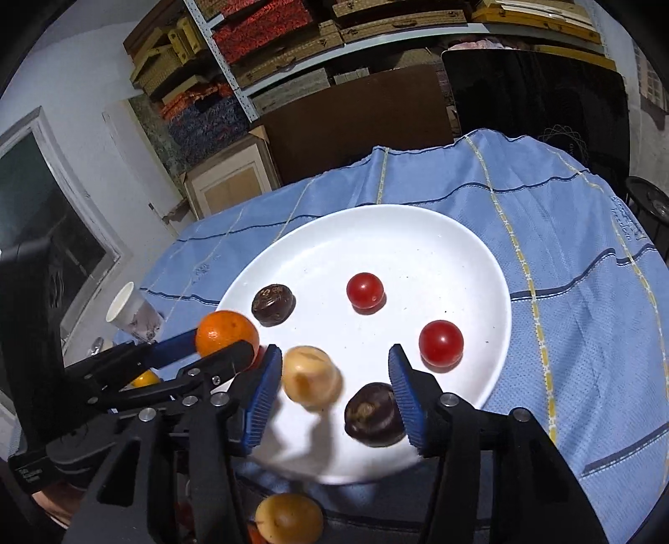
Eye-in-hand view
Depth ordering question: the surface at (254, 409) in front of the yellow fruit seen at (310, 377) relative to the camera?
yes
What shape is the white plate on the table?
round
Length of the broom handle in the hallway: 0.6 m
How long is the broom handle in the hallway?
0.6 m
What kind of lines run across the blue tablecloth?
It has yellow dashed-looking stripes and dark, stitched seam-like lines.
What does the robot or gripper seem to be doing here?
picking up or sorting produce
